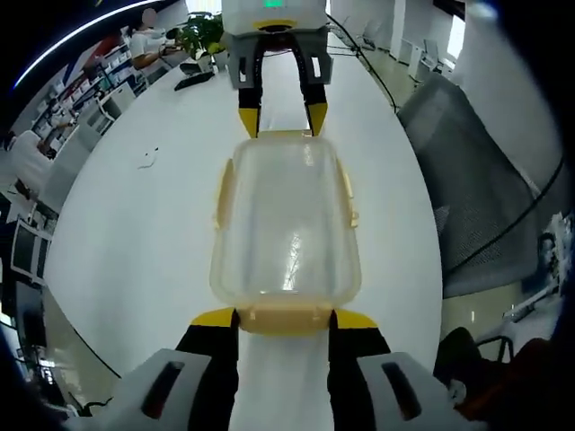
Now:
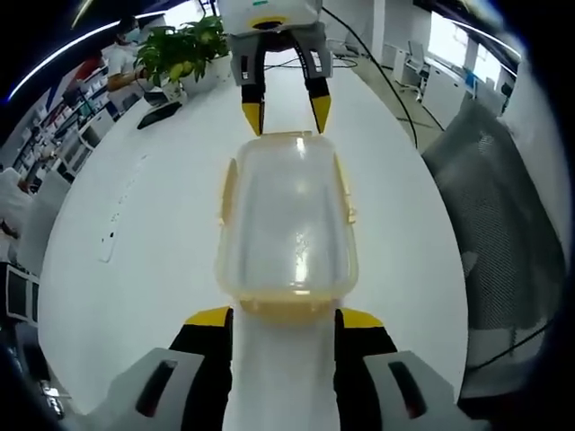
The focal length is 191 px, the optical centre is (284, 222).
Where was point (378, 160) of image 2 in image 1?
[359, 110]
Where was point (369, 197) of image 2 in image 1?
[348, 127]
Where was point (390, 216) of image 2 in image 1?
[361, 137]
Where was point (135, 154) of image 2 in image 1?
[176, 105]
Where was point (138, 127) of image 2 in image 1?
[175, 89]
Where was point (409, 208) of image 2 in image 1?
[377, 136]
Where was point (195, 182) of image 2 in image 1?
[231, 115]
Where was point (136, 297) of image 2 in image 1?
[174, 180]
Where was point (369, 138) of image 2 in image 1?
[355, 99]
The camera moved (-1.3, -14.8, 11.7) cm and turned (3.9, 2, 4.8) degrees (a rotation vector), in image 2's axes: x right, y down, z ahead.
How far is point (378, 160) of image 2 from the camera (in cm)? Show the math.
In image 1: (359, 110)
Lens distortion: too large to triangulate
Depth ≈ 27.5 cm
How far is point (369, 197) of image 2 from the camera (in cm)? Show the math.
In image 1: (348, 127)
Lens distortion: too large to triangulate
Depth ≈ 24.0 cm
